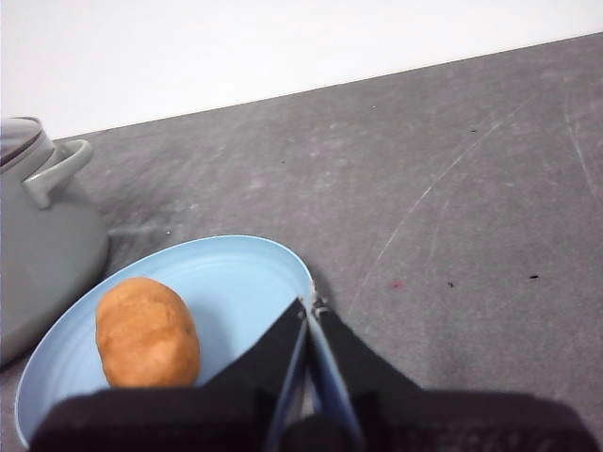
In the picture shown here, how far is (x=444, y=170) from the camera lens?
1.379ft

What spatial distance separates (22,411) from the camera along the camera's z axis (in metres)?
0.250

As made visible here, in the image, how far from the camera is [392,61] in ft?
2.382

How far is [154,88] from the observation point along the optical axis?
2.666 ft

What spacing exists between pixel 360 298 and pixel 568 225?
163 millimetres

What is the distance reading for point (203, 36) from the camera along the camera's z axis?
749 mm

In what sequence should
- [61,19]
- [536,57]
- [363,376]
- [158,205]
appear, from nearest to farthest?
1. [363,376]
2. [158,205]
3. [536,57]
4. [61,19]

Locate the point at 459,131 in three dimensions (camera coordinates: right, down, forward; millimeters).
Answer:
(170, -106, 484)

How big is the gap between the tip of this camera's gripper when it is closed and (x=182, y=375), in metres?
0.140

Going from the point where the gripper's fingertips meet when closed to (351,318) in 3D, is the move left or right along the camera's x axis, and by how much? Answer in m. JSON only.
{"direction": "right", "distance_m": 0.029}

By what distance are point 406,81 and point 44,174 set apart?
54.1 centimetres

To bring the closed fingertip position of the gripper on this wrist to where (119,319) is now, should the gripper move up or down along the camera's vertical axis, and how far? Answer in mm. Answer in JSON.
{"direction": "down", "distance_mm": 30}

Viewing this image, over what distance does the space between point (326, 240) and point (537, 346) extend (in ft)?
0.597

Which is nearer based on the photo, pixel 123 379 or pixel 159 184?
pixel 123 379

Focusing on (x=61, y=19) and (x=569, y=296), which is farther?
(x=61, y=19)

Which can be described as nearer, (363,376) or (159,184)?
(363,376)

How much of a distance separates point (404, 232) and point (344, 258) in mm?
56

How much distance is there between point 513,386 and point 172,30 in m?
0.760

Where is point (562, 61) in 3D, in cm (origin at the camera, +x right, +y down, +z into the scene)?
(34.9, -22.6, 58.9)

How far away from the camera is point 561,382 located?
22.0 cm

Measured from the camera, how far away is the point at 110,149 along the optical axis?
29.18 inches

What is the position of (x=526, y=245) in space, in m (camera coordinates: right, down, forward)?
(0.157, 0.015, 0.309)

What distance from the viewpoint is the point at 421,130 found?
0.510 m

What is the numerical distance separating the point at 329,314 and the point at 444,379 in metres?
0.156

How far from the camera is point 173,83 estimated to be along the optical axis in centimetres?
80.3

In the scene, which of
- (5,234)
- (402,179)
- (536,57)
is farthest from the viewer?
(536,57)

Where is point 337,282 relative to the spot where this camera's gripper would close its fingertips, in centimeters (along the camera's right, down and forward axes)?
(2.2, 1.9, 18.9)
